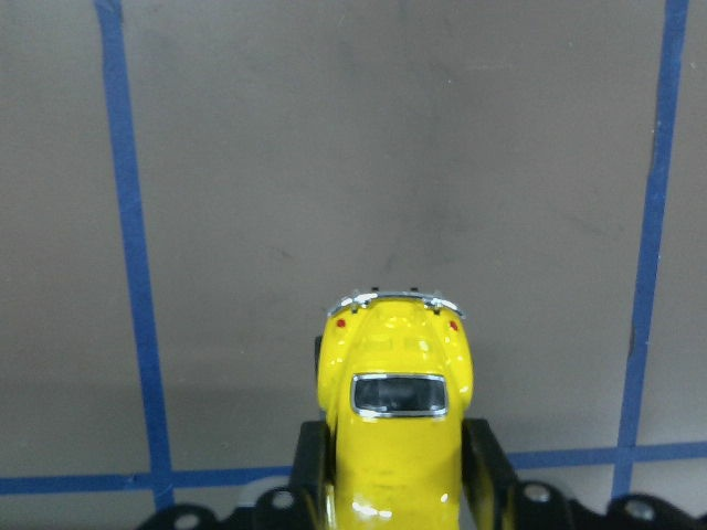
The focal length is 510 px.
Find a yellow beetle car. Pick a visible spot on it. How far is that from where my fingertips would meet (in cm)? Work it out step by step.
Where the fingertips would meet: at (394, 453), depth ≈ 16.0 cm
Yellow beetle car: at (393, 356), depth ≈ 15.1 cm
Forward = object depth - fingertip depth = 15.1 - 16.0 = -0.9 cm
Right of the fingertips ≈ -0.1 cm
Down from the fingertips ≈ -3.2 cm
Total distance = √(forward² + right² + down²) = √((-0.9)² + (-0.1)² + (-3.2)²) = 3.3 cm
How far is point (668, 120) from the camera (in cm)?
23.2
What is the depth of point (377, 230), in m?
0.235
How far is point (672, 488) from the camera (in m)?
0.276
